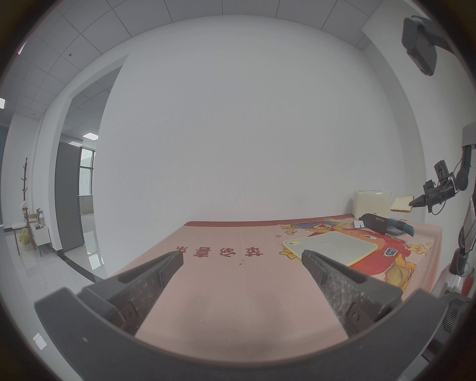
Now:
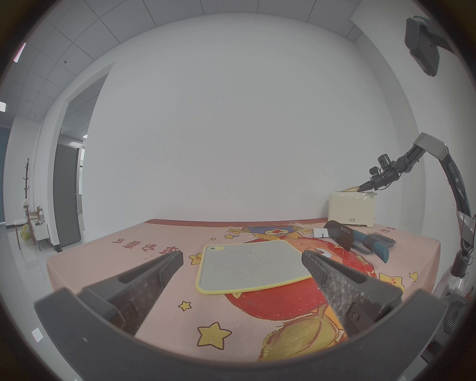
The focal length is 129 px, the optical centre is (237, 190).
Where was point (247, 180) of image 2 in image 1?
[288, 181]
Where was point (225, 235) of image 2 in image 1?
[285, 232]
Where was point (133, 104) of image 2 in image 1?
[159, 98]
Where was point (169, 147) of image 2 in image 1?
[208, 146]
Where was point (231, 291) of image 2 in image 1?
hidden
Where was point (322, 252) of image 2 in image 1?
[369, 237]
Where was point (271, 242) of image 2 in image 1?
[328, 234]
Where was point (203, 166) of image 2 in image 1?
[245, 167]
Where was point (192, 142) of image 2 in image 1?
[233, 143]
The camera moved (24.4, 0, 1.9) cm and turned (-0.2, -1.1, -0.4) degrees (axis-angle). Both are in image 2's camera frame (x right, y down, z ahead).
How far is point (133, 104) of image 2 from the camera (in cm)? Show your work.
In image 1: (159, 98)
Lens distortion: too large to triangulate
Depth ≈ 65.8 cm
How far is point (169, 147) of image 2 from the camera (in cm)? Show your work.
In image 1: (208, 146)
Lens distortion: too large to triangulate
Depth ≈ 67.1 cm
